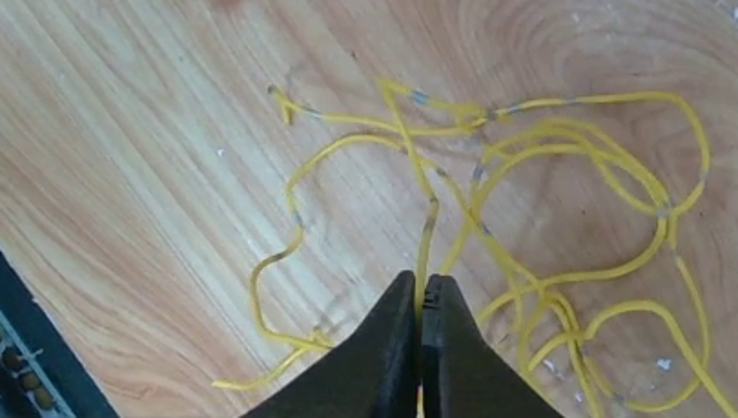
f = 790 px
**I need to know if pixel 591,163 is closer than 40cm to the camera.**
yes

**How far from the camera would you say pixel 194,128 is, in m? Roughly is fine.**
0.22m

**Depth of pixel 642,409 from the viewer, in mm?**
172mm

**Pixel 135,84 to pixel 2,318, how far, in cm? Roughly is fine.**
11cm

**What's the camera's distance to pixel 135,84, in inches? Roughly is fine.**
9in

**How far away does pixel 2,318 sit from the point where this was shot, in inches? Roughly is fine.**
11in

